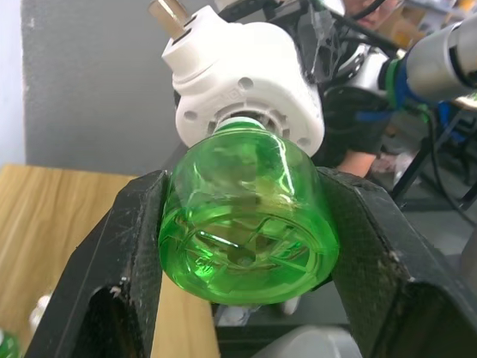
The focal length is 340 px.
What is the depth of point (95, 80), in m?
0.65
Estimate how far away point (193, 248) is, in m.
0.08
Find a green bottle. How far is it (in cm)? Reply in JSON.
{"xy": [247, 235], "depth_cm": 8.1}
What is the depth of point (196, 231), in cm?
8.0
